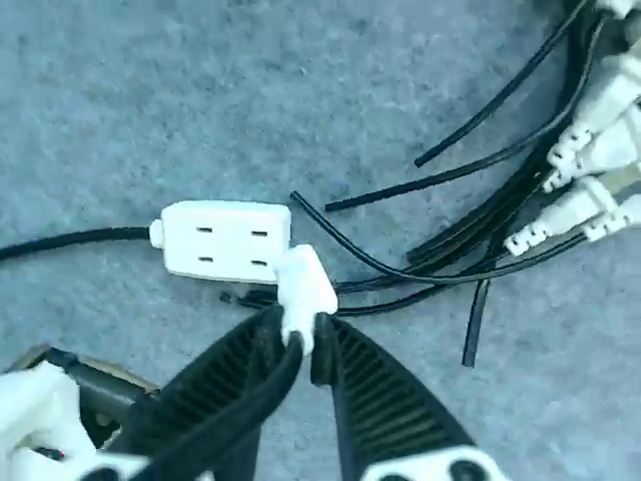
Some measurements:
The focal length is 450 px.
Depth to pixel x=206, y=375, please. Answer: About 9.8 cm
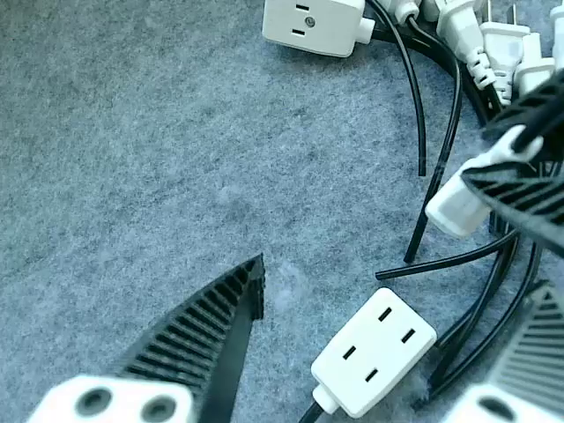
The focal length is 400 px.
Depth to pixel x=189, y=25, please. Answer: About 24.7 cm
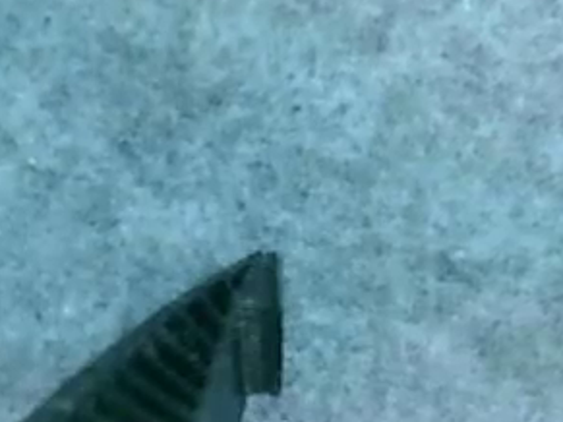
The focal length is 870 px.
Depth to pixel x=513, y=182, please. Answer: About 12.2 cm
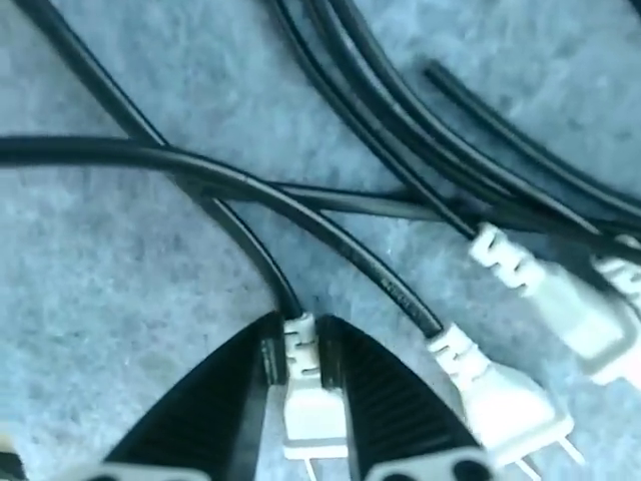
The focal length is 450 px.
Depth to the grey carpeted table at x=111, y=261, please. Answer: About 14.5 cm
